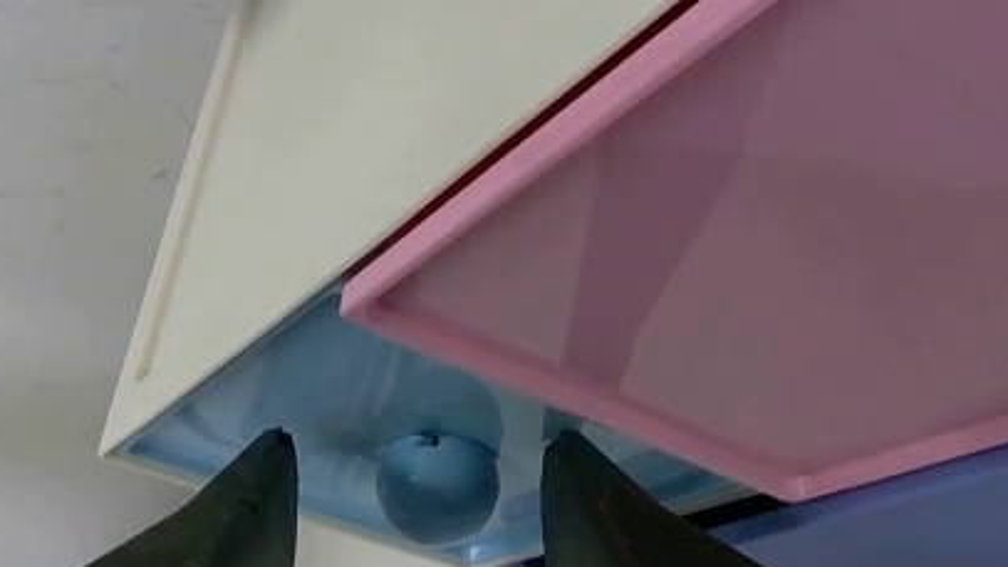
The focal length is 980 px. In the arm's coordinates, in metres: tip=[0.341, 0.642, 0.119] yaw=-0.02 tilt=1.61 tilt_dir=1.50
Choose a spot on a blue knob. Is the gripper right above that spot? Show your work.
Blue knob: at (434, 476)
Spot straight below the gripper: (420, 450)
Gap right in the picture: about 0.002 m
Gap up in the picture: about -0.006 m
Picture right, in the arm's axes = (cos(yaw), sin(yaw)) = (cos(-0.02), sin(-0.02)) = (1.000, -0.020)
Picture up, in the arm's axes = (-sin(yaw), cos(yaw)) = (0.020, 1.000)
Move = gap right * picture right + gap up * picture up = 0.002 * (1.000, -0.020) + (-0.006) * (0.020, 1.000) = (0.002, -0.006) m
Goal = tip + move = (0.341, 0.642) + (0.002, -0.006) = (0.343, 0.636) m
Distance to move = sqrt(0.002^2 + (-0.006)^2) = 0.006 m
Lined up (within 0.02 m)? 0.006 < 0.02, so yes
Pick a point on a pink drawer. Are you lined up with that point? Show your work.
Pink drawer: at (848, 236)
Spot straight below the gripper: (420, 450)
Gap right in the picture: about 0.072 m
Gap up in the picture: about -0.019 m, ignoring height (the point only appears above the landing spot because of the viewpoint)
Picture right, in the arm's axes = (cos(yaw), sin(yaw)) = (cos(-0.02), sin(-0.02)) = (1.000, -0.020)
Picture up, in the arm's axes = (-sin(yaw), cos(yaw)) = (0.020, 1.000)
Move = gap right * picture right + gap up * picture up = 0.072 * (1.000, -0.020) + (-0.019) * (0.020, 1.000) = (0.072, -0.020) m
Goal = tip + move = (0.341, 0.642) + (0.072, -0.020) = (0.413, 0.622) m
Distance to move = sqrt(0.072^2 + (-0.020)^2) = 0.075 m
Lined up (within 0.02 m)? 0.075 >= 0.02, so no
